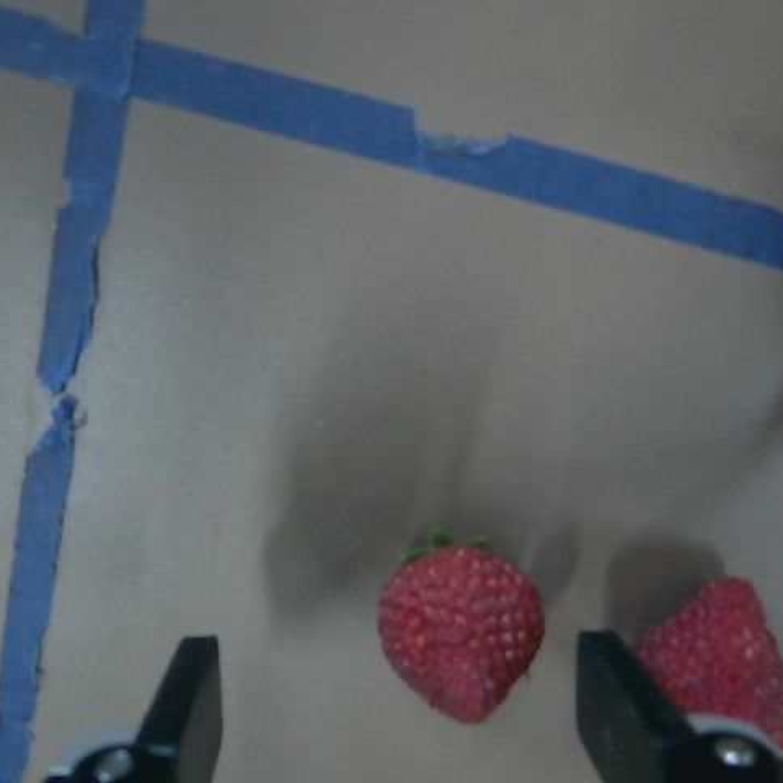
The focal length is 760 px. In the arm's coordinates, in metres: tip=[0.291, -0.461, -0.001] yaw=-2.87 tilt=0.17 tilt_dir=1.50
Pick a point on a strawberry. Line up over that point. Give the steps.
Strawberry: pixel (460, 615)
Going straight down, the gripper lands at: (395, 649)
Error right in the picture ≈ 0.012 m
Error up in the picture ≈ 0.024 m
Picture right, in the arm's axes = (cos(yaw), sin(yaw)) = (cos(-2.87), sin(-2.87)) = (-0.963, -0.268)
Picture up, in the arm's axes = (-sin(yaw), cos(yaw)) = (0.268, -0.963)
Move = error right × picture right + error up × picture up = 0.012 × (-0.963, -0.268) + 0.024 × (0.268, -0.963) = (-0.005, -0.026) m
New position = tip + move = (0.291, -0.461) + (-0.005, -0.026) = (0.286, -0.487) m
Length of the move = √((-0.005)² + (-0.026)²) = 0.026 m
Already lined up (within 0.02 m)? 0.026 ≥ 0.02, so no
